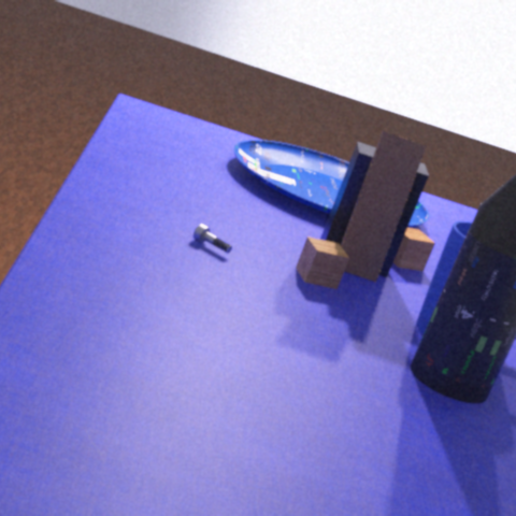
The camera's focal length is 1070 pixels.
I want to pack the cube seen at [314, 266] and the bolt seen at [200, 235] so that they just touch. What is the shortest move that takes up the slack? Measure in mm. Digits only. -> 67
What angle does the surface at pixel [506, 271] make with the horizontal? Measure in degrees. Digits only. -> 90
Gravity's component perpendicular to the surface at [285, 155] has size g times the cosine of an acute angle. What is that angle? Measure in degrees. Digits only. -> 19
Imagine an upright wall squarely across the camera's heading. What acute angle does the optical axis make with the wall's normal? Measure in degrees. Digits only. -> 19
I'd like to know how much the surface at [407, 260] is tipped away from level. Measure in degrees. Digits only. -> 90
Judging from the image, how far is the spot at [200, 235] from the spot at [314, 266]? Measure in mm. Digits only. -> 103
